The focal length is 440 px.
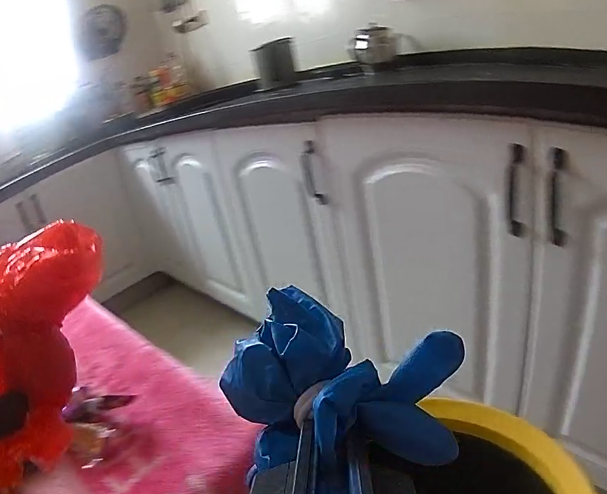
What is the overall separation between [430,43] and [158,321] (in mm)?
1371

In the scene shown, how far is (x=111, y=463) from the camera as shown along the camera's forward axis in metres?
0.283

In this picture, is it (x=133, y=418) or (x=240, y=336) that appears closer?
(x=133, y=418)

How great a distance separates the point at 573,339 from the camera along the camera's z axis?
1.713 ft

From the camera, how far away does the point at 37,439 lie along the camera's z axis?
0.157 m

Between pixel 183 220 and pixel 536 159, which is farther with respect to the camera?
pixel 183 220

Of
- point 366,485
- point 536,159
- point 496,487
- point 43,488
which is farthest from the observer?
point 536,159

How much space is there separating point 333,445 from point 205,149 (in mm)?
1100

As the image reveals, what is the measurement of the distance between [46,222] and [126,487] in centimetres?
157.7

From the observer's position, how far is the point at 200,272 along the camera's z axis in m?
1.505

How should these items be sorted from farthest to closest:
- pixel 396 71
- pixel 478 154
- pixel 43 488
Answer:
pixel 396 71
pixel 478 154
pixel 43 488

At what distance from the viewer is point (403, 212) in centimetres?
69.8

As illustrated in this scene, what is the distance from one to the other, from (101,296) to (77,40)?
136.0 cm

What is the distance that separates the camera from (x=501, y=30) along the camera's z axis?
0.924 metres

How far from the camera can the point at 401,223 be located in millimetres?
711

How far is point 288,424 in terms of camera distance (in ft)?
0.389

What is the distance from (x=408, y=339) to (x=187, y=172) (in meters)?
0.810

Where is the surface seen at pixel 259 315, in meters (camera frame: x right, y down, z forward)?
(-0.131, 0.202, 1.287)

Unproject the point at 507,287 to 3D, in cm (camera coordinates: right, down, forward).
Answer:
(29.8, 5.1, 59.0)

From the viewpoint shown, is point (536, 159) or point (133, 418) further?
point (536, 159)

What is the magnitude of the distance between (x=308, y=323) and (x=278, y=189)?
0.826m

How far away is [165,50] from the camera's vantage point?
2.162 m

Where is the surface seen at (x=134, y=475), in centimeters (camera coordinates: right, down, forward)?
(-12.7, 15.9, 26.9)
